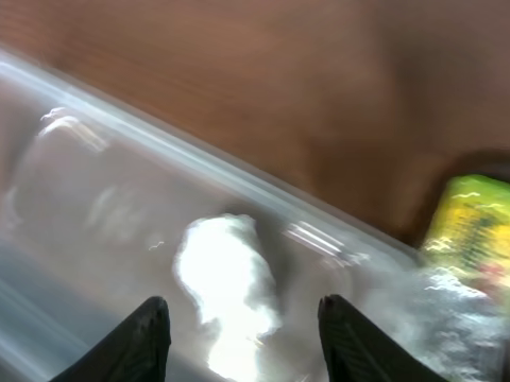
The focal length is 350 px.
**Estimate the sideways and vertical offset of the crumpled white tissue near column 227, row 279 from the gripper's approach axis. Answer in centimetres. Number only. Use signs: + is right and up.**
(-1.0, -7.0)

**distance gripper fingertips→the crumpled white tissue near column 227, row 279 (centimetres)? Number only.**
12.0

